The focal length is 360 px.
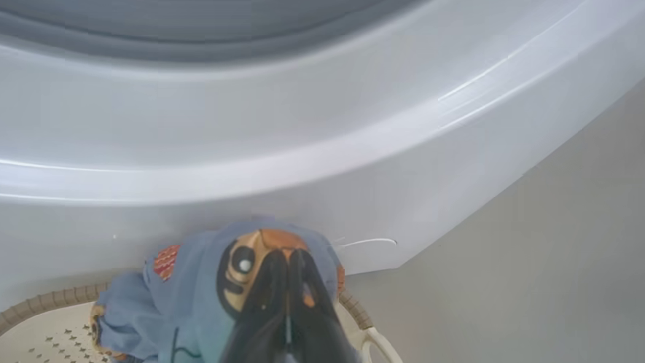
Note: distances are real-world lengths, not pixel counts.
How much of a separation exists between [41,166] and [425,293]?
421 millimetres

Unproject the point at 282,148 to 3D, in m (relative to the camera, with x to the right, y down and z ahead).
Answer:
(-0.023, -0.019, 0.201)

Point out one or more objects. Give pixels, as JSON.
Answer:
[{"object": "cloth", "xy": [182, 320]}]

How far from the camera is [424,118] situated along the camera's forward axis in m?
0.20

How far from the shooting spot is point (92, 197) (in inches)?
6.52

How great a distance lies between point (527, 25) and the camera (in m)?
0.18

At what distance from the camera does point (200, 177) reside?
0.621ft

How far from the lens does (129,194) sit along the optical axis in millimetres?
174

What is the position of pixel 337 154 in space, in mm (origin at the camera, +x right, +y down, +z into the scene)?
(9, -16, 208)

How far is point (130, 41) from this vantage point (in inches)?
5.04

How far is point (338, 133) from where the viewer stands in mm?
205

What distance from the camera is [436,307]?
17.47 inches

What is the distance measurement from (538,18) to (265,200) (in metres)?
0.17

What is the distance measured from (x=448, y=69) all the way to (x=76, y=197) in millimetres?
198

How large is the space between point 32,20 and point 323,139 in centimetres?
14.0
